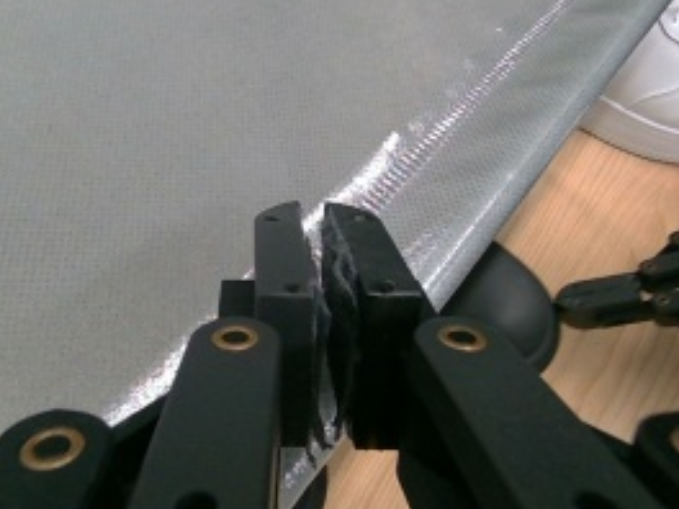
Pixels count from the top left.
Find how much deeper the point at (646, 134) is than the point at (541, 412) in this image.
a) 7.2 inches b) 3.4 inches c) 15.2 inches
c)
Find how much deeper the point at (549, 278) is than the point at (582, 448) in this image.
a) 12.9 inches b) 22.0 inches c) 4.5 inches d) 7.6 inches
a)
Find how much deeper the point at (343, 456) is than the point at (230, 443) in this image.
a) 21.4 inches b) 14.1 inches c) 9.3 inches
c)
Camera-to-point at (245, 384) range?
a) 2.6 inches b) 1.7 inches
a)
distance the point at (230, 443) and the point at (343, 456)
a) 4.7 inches b) 9.9 inches
b)
